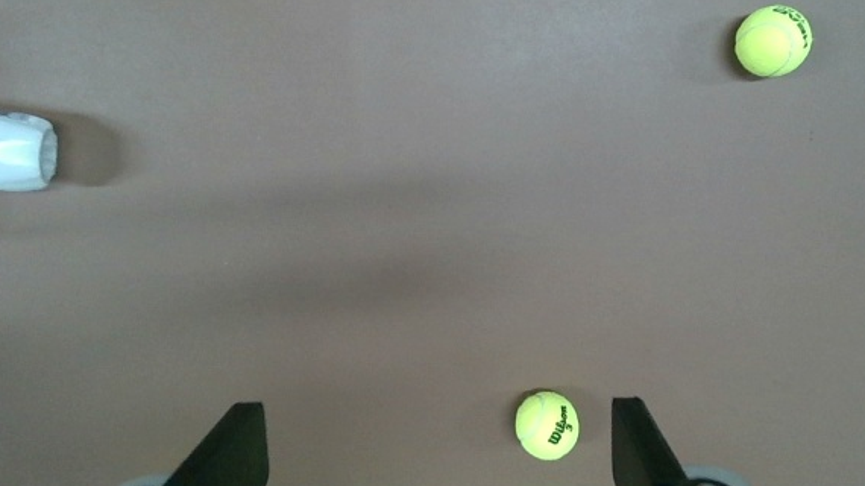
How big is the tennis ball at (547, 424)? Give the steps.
True span ≈ 6.9 cm
Opposite edges: (547, 391), (547, 460)
Span in the image = 460 - 391 = 69 px
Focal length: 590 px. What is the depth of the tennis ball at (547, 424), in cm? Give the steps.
Distance = focal length × true span / span in the image = 590 × 6.9 / 69 = 59.0 cm
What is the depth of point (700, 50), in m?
0.59
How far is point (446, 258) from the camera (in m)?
0.63
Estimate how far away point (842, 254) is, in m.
0.63
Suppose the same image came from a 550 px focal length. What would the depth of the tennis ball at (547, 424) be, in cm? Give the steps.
Distance = focal length × true span / span in the image = 550 × 6.9 / 69 = 55.0 cm
